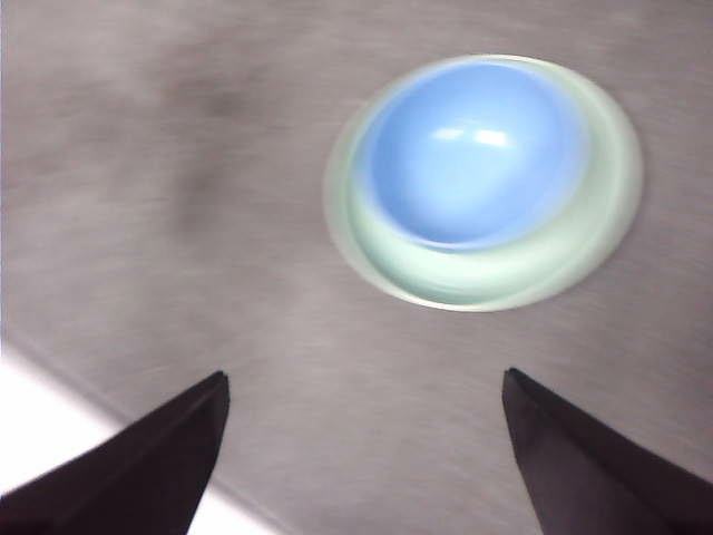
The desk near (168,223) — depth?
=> Roughly 0.422 m
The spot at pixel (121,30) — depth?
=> Roughly 0.522 m
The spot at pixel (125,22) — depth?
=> Roughly 0.525 m
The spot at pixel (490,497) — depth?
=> Roughly 0.300 m
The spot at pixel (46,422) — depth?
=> Roughly 0.382 m
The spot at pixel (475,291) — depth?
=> Roughly 0.338 m
